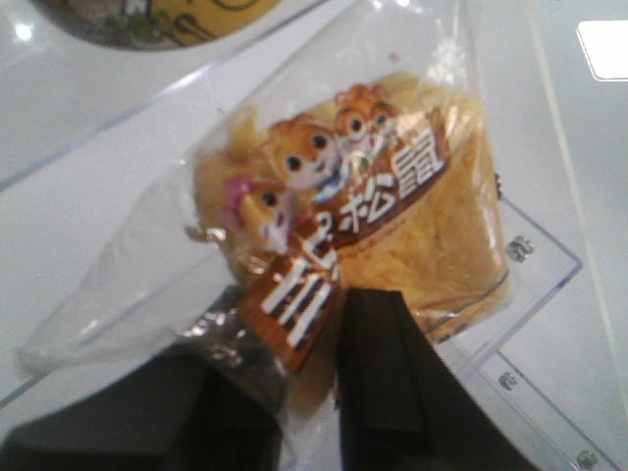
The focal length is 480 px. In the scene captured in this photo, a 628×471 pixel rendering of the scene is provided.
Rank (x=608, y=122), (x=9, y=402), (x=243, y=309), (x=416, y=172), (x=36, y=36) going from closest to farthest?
1. (x=243, y=309)
2. (x=416, y=172)
3. (x=9, y=402)
4. (x=608, y=122)
5. (x=36, y=36)

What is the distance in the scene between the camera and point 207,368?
82 millimetres

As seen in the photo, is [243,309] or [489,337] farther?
[489,337]

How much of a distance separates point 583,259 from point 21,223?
0.345 metres

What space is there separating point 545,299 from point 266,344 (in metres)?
0.233

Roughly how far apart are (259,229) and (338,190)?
0.79 inches

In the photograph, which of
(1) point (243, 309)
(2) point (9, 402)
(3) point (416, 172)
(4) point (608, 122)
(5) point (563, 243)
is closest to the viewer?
(1) point (243, 309)

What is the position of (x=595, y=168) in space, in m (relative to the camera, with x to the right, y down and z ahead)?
(0.183, -0.030, 0.317)

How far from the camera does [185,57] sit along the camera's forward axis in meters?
0.378

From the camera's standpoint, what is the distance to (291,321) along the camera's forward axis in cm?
9.2

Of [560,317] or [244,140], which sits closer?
[244,140]

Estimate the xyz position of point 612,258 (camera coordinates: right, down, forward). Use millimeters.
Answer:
(176, 26, 286)

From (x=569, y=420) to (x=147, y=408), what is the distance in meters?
0.241

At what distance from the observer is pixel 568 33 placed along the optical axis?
1.240 ft

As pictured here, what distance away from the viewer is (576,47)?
370 mm

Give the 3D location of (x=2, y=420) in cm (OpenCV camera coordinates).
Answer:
(-16.1, 10.6, 24.9)

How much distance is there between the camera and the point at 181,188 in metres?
0.316

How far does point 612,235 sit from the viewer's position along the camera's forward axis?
0.963ft

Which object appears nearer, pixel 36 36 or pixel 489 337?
pixel 489 337

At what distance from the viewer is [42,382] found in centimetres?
25.7

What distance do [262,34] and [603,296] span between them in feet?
0.988

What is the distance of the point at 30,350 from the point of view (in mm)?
266
